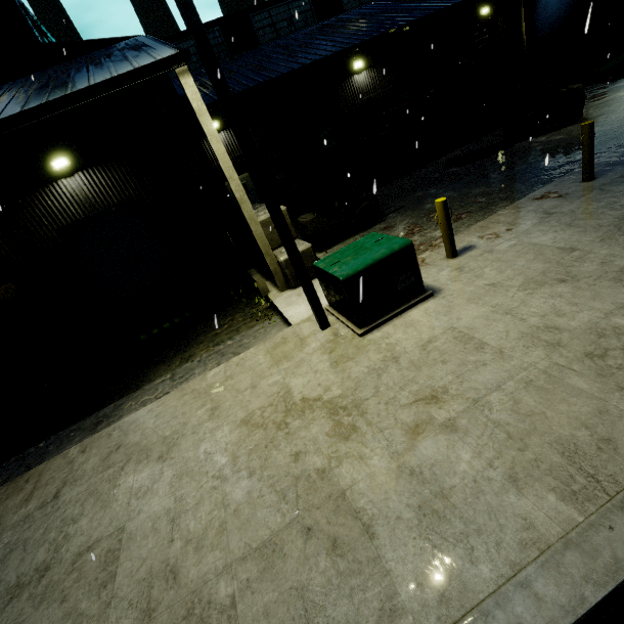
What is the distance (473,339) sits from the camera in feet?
14.5

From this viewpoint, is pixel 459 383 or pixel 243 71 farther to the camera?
pixel 243 71

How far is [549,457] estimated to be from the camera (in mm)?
2865

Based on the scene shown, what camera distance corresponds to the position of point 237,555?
3139 millimetres

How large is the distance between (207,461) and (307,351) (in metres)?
2.29

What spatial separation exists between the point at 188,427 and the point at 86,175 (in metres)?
11.1

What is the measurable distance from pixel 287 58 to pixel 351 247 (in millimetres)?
12709

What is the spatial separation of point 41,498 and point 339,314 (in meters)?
5.58

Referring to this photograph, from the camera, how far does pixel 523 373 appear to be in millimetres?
3679

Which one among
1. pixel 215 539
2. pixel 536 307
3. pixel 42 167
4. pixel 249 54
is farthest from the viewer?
pixel 249 54

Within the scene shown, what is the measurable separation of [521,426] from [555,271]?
298cm

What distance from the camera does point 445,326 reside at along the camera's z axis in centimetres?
486

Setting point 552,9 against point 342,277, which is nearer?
point 342,277

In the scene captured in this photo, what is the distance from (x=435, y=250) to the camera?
23.6ft

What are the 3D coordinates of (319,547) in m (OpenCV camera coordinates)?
(0.06, 2.10, 2.93)

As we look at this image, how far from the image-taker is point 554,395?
3328mm

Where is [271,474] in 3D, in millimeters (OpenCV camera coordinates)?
(-472, 1875, 3793)

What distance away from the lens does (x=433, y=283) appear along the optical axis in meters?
6.02

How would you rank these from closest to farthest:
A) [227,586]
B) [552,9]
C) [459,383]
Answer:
1. [227,586]
2. [459,383]
3. [552,9]

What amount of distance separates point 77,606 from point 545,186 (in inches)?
429

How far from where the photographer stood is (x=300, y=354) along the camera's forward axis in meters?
5.69

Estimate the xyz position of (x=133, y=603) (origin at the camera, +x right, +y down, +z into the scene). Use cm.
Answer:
(-171, 278, 313)

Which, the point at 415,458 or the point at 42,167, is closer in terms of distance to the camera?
the point at 415,458
